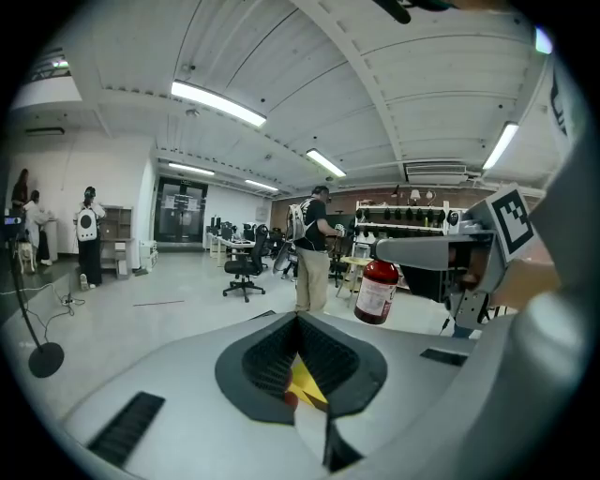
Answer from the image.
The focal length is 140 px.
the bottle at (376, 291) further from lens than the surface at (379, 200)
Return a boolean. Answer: false
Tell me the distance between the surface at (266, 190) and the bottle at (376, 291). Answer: My estimate is 20.2ft.
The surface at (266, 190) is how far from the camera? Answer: I'd say 18.7ft.
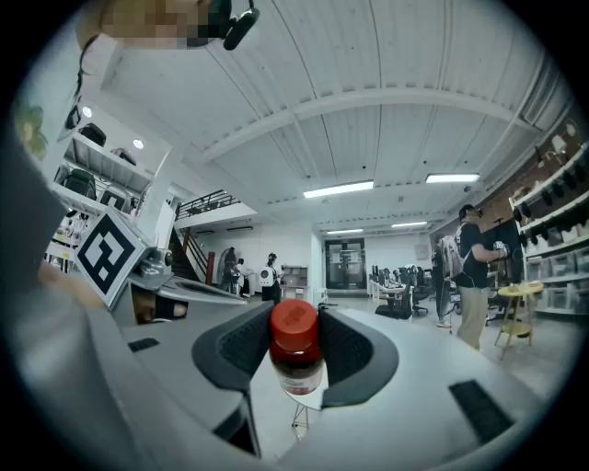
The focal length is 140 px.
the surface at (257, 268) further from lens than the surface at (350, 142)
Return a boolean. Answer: true
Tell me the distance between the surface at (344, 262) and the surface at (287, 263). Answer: My estimate is 10.8ft.
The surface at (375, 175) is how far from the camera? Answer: I'd say 8.0ft.
